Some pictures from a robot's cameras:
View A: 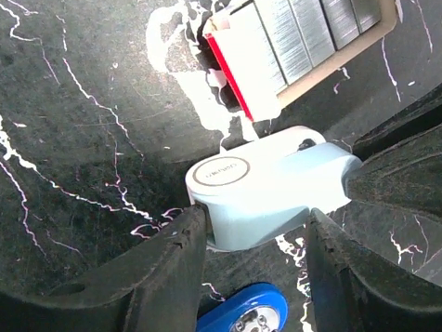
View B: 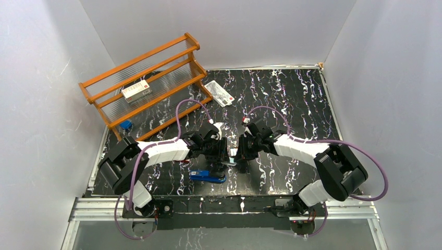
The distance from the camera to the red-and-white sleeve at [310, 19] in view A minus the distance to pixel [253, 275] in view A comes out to -0.04 meters.
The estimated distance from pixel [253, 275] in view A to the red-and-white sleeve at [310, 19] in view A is 0.12 meters.
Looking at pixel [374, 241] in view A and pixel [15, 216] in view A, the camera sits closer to pixel [15, 216] in view A.
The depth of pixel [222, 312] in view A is 0.18 meters.
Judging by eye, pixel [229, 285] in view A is 0.19 meters from the camera.
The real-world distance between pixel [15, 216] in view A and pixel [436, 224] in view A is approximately 0.24 meters.
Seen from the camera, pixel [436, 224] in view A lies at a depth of 0.25 meters.
